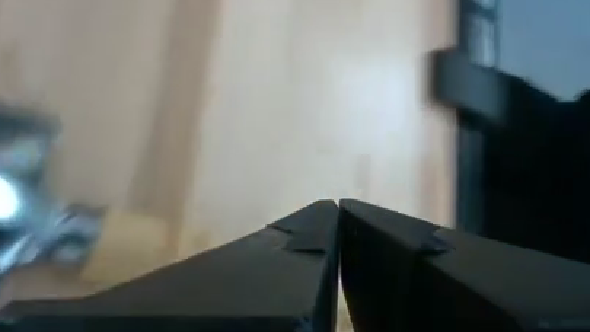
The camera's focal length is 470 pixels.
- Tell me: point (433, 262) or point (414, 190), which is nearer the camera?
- point (433, 262)
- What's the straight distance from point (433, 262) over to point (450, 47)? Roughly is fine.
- about 193 millimetres
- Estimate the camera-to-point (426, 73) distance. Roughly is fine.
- about 214 millimetres
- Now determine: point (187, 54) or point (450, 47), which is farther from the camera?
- point (450, 47)
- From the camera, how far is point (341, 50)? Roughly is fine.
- about 181 millimetres
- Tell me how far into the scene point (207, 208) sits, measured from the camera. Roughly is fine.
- about 138 millimetres
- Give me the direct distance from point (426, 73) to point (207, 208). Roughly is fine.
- about 127 millimetres
